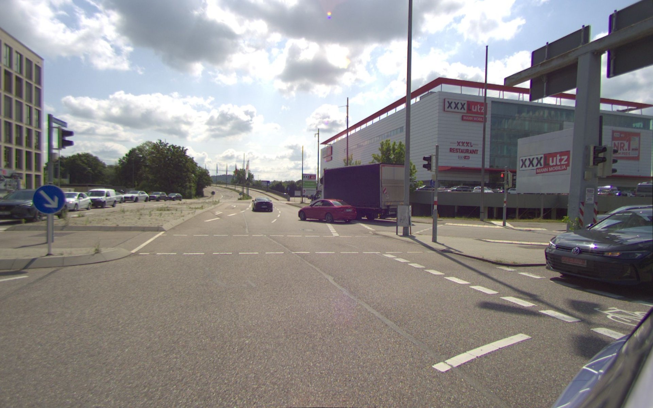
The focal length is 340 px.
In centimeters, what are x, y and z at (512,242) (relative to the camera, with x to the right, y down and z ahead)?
(685, 148, 1217)

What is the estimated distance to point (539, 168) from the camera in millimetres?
25184

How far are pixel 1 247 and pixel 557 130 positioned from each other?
2955 centimetres

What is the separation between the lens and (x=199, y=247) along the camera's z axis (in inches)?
384

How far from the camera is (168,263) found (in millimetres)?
7485

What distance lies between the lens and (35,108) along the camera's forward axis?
56003mm

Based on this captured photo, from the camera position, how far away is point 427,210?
39968 mm

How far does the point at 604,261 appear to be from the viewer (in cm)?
590

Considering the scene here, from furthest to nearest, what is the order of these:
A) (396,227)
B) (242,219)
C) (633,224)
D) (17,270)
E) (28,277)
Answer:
(242,219) > (396,227) > (633,224) > (17,270) > (28,277)

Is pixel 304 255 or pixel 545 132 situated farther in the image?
pixel 545 132

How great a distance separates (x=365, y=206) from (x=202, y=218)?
34.6 feet

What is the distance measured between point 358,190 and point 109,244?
16.2 meters

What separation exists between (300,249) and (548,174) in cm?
2250

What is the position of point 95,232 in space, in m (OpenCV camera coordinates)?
(-8.31, 1.13, 12.40)

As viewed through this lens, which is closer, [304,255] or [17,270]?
[17,270]

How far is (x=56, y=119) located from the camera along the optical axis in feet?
32.1

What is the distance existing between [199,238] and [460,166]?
76.6 metres

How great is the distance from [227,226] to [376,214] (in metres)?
11.9

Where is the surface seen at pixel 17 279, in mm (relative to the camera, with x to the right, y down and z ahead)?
(-5274, 1321, 5847)

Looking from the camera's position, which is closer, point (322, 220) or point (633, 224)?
point (633, 224)

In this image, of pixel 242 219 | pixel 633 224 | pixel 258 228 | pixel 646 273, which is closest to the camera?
pixel 646 273

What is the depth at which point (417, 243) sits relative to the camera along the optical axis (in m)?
11.9

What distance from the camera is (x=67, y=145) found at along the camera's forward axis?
377 inches
